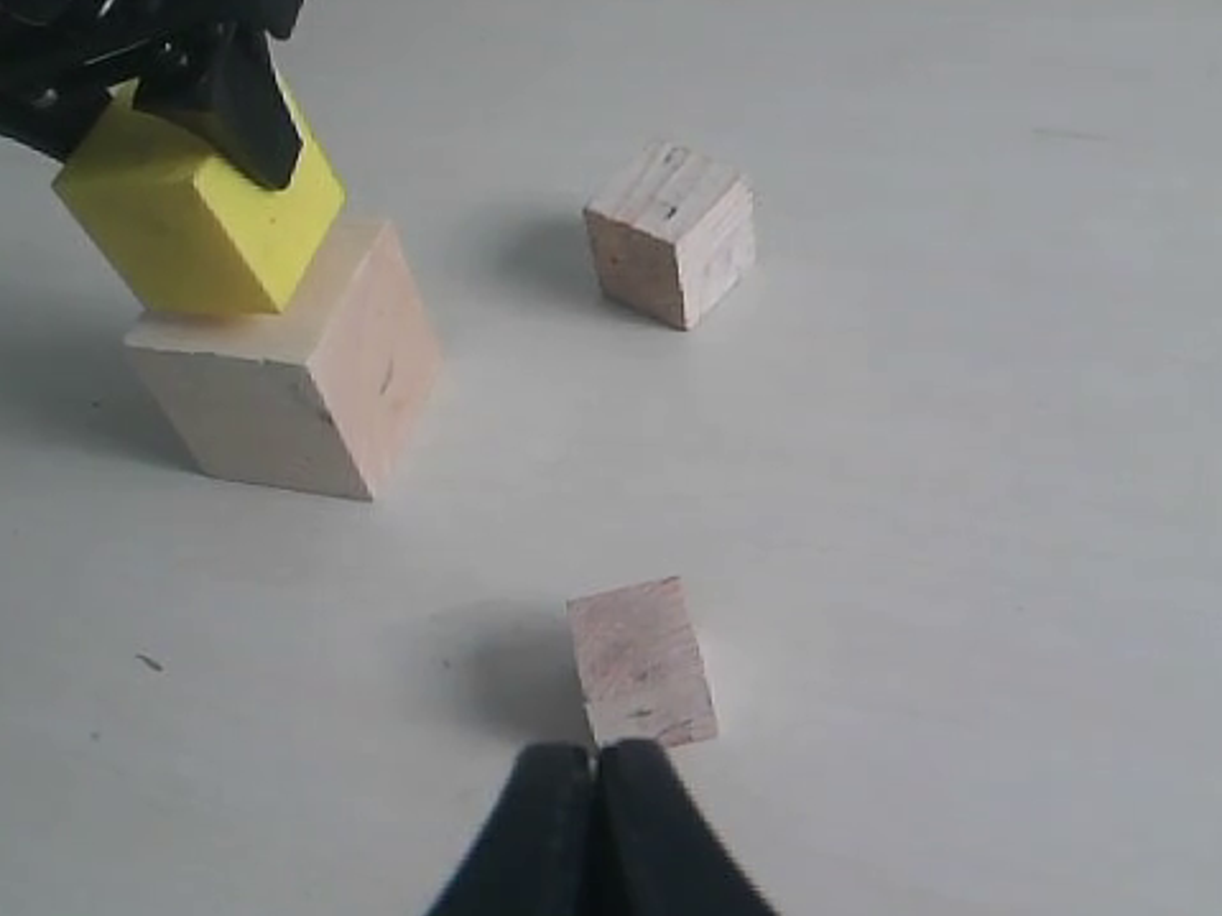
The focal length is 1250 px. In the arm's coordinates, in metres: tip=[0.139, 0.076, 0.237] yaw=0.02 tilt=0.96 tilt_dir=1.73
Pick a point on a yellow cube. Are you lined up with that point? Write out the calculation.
Yellow cube: pixel (192, 236)
Spot straight below the gripper: below the picture
Error right in the picture ~ -0.159 m
Error up in the picture ~ 0.263 m
Picture right, in the arm's axes = (cos(yaw), sin(yaw)) = (cos(0.02), sin(0.02)) = (1.000, 0.020)
Picture up, in the arm's axes = (-sin(yaw), cos(yaw)) = (-0.020, 1.000)
Move = error right * picture right + error up * picture up = -0.159 * (1.000, 0.020) + 0.263 * (-0.020, 1.000) = (-0.164, 0.260) m
New position = tip + move = (0.139, 0.076) + (-0.164, 0.260) = (-0.025, 0.336) m
Length of the move = sqrt((-0.164)**2 + 0.260**2) = 0.307 m
Lined up (within 0.02 m)? 0.307 >= 0.02, so no
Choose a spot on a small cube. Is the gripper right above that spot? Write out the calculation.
Small cube: pixel (669, 223)
Spot straight below the gripper: below the picture
Error right in the picture ~ -0.006 m
Error up in the picture ~ 0.325 m
Picture right, in the arm's axes = (cos(yaw), sin(yaw)) = (cos(0.02), sin(0.02)) = (1.000, 0.020)
Picture up, in the arm's axes = (-sin(yaw), cos(yaw)) = (-0.020, 1.000)
Move = error right * picture right + error up * picture up = -0.006 * (1.000, 0.020) + 0.325 * (-0.020, 1.000) = (-0.013, 0.325) m
New position = tip + move = (0.139, 0.076) + (-0.013, 0.325) = (0.126, 0.401) m
Length of the move = sqrt((-0.013)**2 + 0.325**2) = 0.325 m
Lined up (within 0.02 m)? 0.325 >= 0.02, so no
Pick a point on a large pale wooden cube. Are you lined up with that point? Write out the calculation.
Large pale wooden cube: pixel (302, 396)
Spot straight below the gripper: below the picture
Error right in the picture ~ -0.141 m
Error up in the picture ~ 0.242 m
Picture right, in the arm's axes = (cos(yaw), sin(yaw)) = (cos(0.02), sin(0.02)) = (1.000, 0.020)
Picture up, in the arm's axes = (-sin(yaw), cos(yaw)) = (-0.020, 1.000)
Move = error right * picture right + error up * picture up = -0.141 * (1.000, 0.020) + 0.242 * (-0.020, 1.000) = (-0.146, 0.239) m
New position = tip + move = (0.139, 0.076) + (-0.146, 0.239) = (-0.007, 0.315) m
Length of the move = sqrt((-0.146)**2 + 0.239**2) = 0.280 m
Lined up (within 0.02 m)? 0.280 >= 0.02, so no
